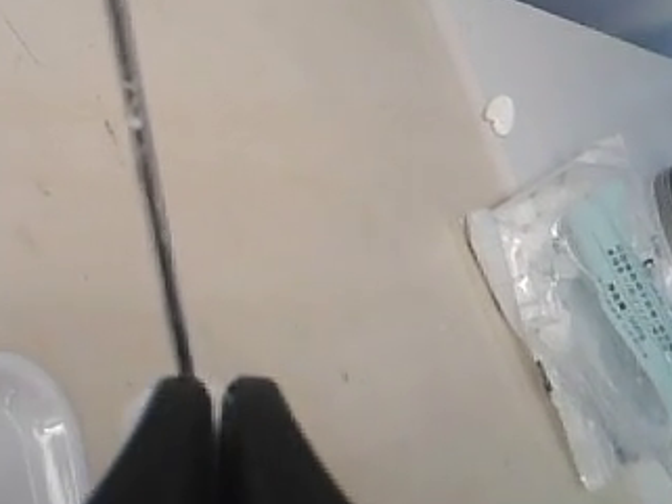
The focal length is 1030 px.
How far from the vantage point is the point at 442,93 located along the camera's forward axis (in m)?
0.827

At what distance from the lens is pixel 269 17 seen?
0.631 metres

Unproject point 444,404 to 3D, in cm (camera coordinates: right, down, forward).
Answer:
(6.3, 8.9, 62.7)

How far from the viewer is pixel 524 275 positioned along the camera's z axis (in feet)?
2.508

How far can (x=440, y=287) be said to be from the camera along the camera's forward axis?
2.254ft

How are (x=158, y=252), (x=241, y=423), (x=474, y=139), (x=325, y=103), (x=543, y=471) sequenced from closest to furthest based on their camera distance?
(x=241, y=423) → (x=158, y=252) → (x=325, y=103) → (x=543, y=471) → (x=474, y=139)

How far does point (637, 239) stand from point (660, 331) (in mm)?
90

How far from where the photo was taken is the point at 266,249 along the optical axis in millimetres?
531

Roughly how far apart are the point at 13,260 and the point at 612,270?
1.842 feet

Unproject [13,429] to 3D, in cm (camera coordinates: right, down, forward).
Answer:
(-11.0, 6.1, 34.8)

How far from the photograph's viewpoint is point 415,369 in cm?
61.4

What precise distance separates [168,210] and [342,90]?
9.25 inches

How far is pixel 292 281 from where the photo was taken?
1.767ft

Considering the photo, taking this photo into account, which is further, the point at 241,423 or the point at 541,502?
the point at 541,502

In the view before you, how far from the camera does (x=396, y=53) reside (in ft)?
2.553

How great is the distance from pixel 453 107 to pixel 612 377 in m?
0.234

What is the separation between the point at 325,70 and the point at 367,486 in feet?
0.896

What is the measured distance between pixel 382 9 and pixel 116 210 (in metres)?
0.409

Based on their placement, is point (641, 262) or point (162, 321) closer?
point (162, 321)

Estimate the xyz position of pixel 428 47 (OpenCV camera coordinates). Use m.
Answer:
(0.074, -0.166, 0.838)

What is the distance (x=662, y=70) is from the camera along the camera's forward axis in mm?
1563

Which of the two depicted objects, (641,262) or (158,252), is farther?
(641,262)

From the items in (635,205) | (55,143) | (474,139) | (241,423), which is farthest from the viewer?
(635,205)
